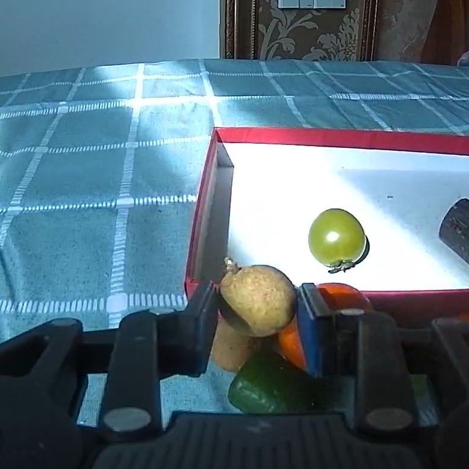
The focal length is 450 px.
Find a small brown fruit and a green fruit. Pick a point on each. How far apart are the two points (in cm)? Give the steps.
Small brown fruit: at (259, 299), depth ≈ 14.1 cm
Green fruit: at (271, 388), depth ≈ 16.8 cm
Difference across the image ≈ 4.6 cm
Depth difference = 16.8 - 14.1 = 2.7 cm
Total distance = sqrt(difference across the image^2 + depth difference^2) = sqrt(4.6^2 + 2.7^2) = 5.3 cm
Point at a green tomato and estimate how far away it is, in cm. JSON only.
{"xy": [335, 236], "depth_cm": 25.5}
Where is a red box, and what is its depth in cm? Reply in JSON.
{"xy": [421, 301], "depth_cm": 20.8}
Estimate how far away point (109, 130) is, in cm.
44.2
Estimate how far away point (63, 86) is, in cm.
55.5
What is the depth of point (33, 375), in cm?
6.8
